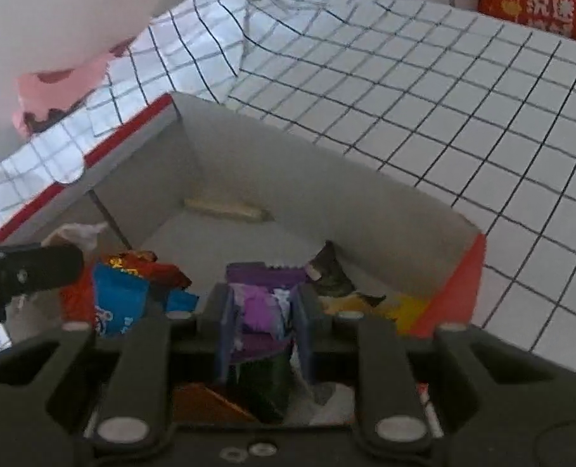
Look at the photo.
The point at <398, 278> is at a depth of 317mm.
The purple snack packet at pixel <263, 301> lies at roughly 131mm from the camera.
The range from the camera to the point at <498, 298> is 307mm.
